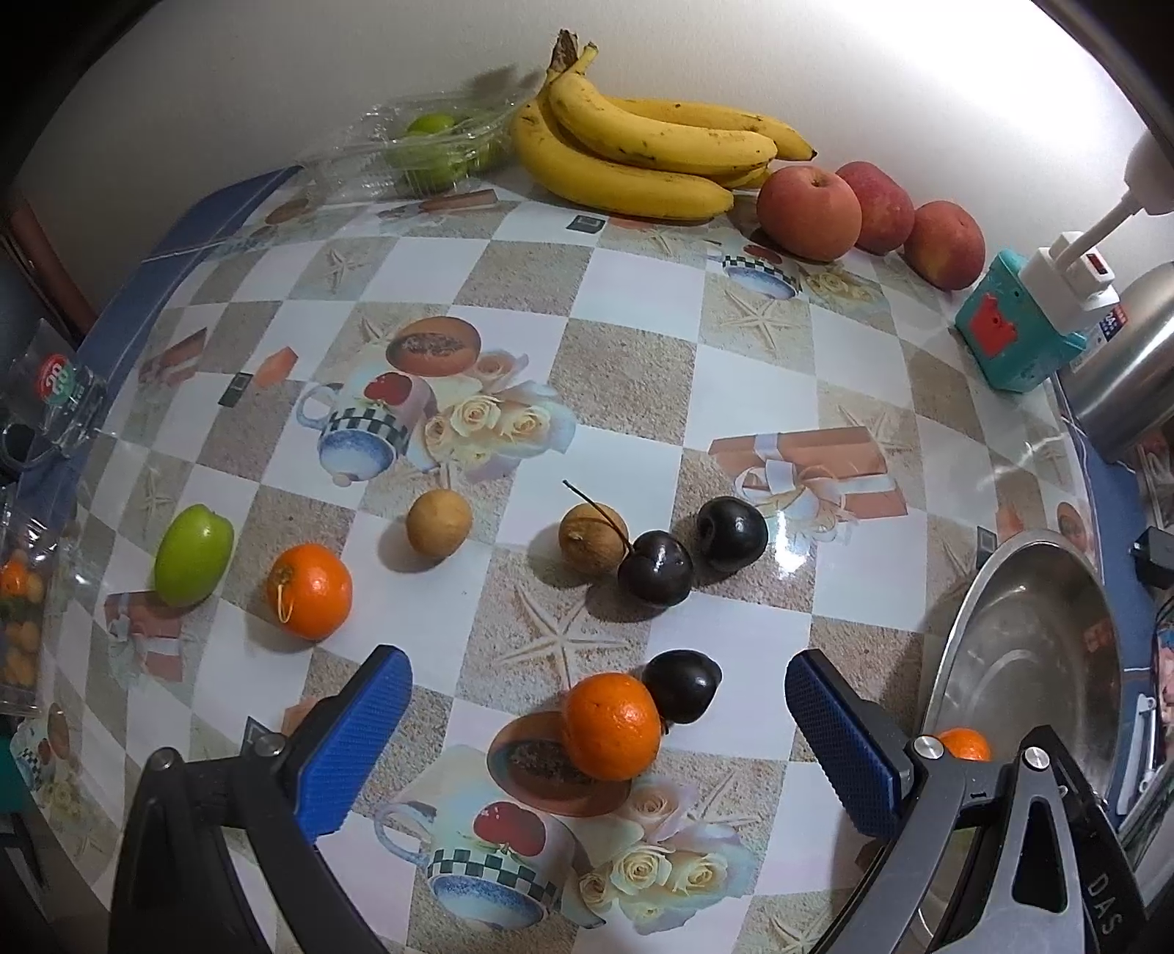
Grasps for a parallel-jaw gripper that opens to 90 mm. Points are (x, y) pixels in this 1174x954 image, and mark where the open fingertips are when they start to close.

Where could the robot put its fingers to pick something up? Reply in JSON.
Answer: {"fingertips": [[596, 616], [652, 506]]}

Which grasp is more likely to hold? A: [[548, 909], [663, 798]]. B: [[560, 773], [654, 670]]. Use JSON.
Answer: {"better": "B", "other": "misses"}

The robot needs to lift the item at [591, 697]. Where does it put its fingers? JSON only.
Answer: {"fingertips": [[536, 751], [677, 691]]}

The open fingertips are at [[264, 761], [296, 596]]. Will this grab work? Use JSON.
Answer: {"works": false, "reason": "finger_hits_object"}

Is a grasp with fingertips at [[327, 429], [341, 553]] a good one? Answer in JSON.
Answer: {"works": false, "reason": "finger_hits_object"}

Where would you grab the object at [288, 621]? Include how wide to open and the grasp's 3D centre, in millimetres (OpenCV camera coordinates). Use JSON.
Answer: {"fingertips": [[305, 665], [345, 528]], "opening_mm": 59, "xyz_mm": [-109, 32, 156]}

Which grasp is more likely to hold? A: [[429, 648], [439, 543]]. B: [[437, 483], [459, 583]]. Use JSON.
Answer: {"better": "B", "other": "finger_hits_object"}

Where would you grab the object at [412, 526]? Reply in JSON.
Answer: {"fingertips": [[401, 573], [491, 489]]}

